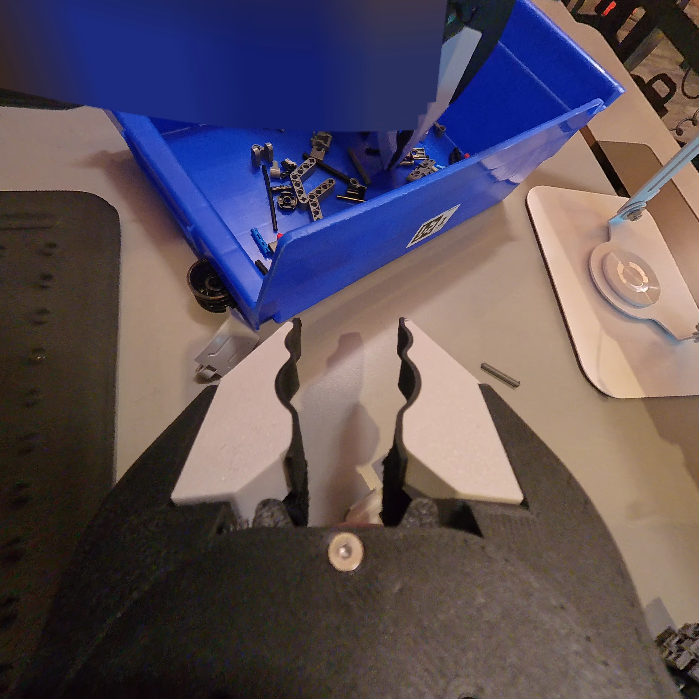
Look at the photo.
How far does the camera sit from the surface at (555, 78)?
approx. 22.6cm
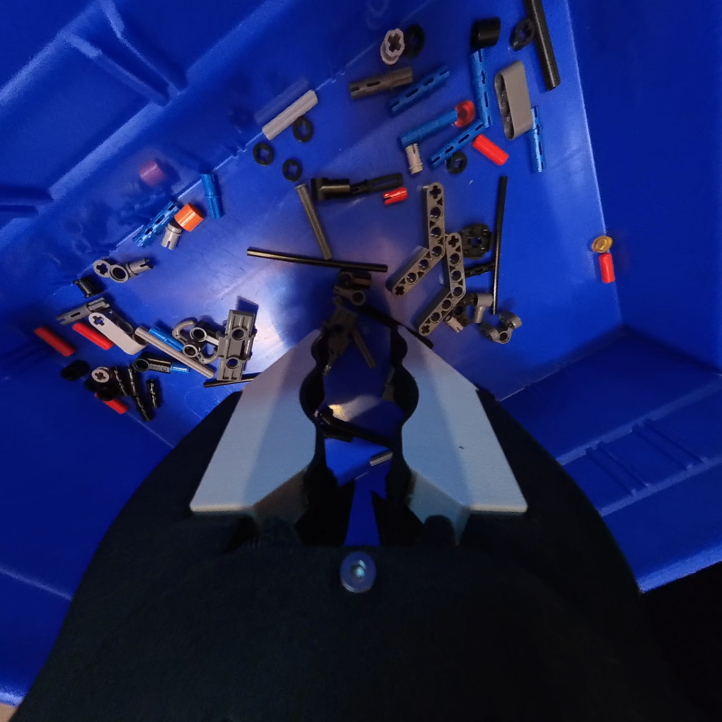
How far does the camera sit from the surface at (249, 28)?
approx. 7.0cm
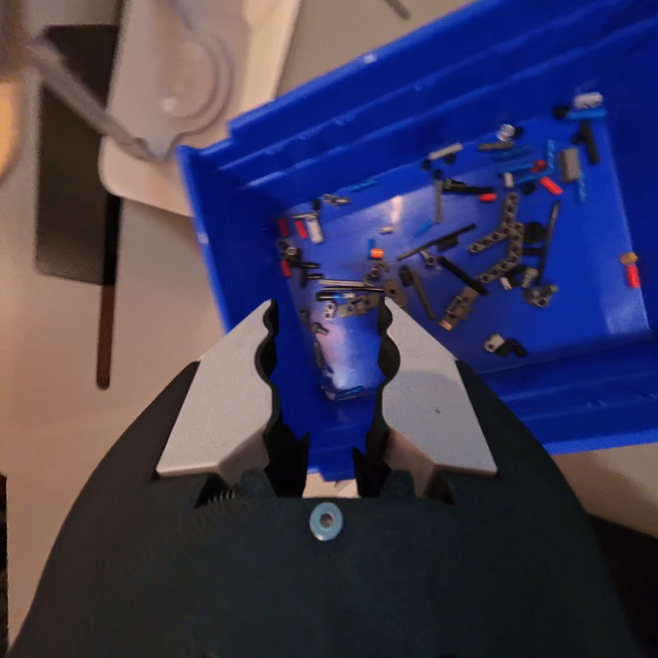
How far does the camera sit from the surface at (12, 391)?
approx. 34.6cm
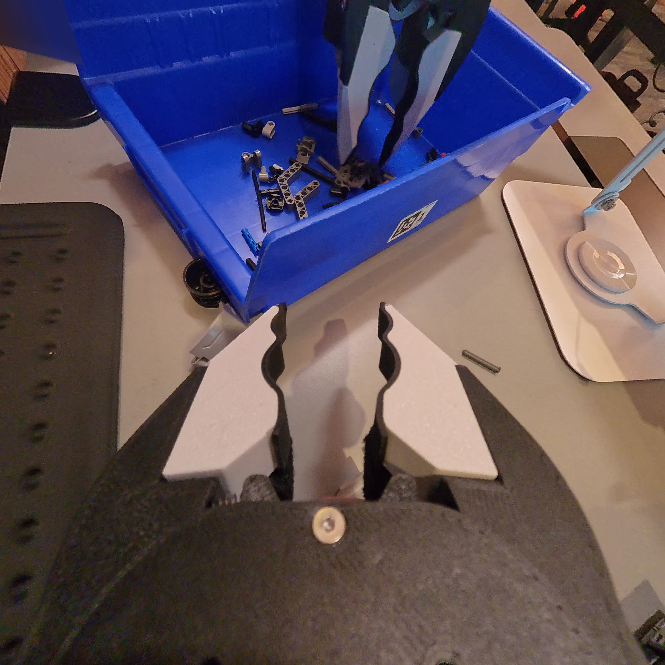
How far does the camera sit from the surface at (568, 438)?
approx. 21.5cm
